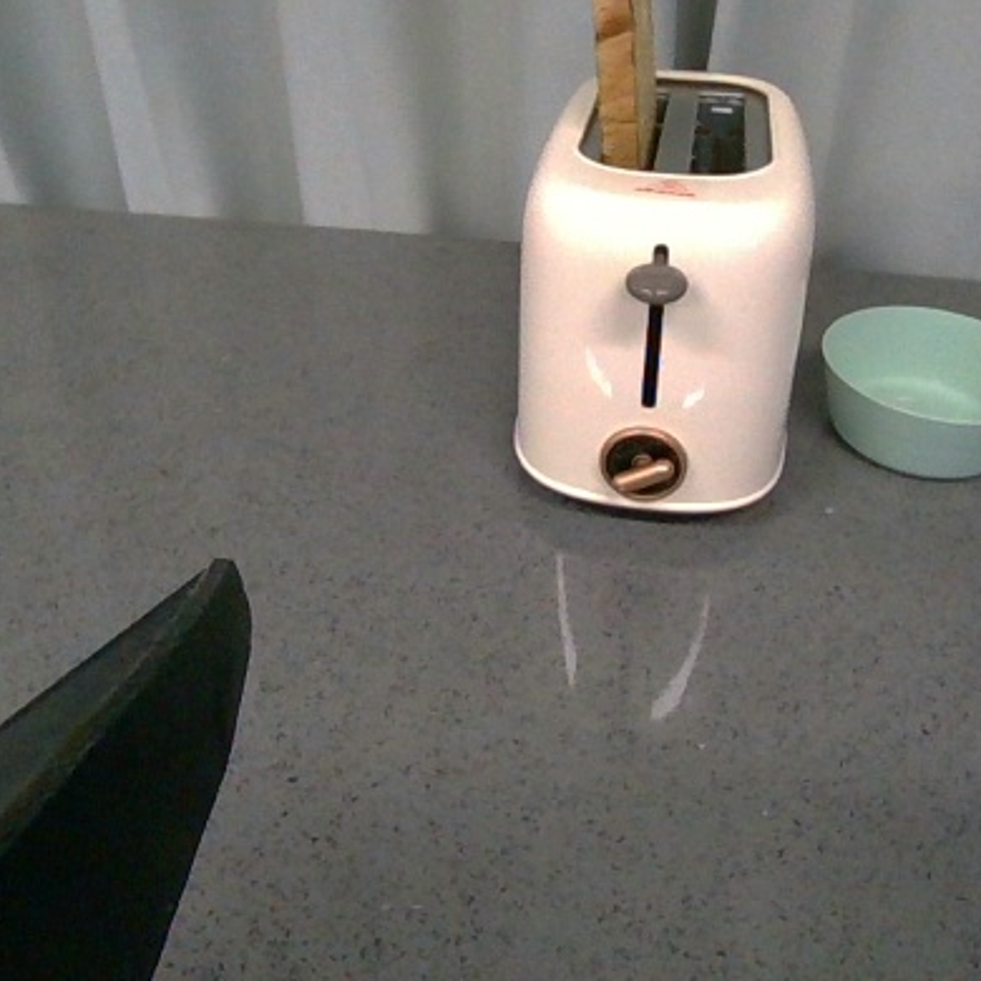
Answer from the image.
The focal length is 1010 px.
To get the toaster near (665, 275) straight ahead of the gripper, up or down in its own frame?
Down.
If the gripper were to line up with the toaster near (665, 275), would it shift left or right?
right
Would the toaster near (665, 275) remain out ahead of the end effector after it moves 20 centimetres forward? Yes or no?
Yes.
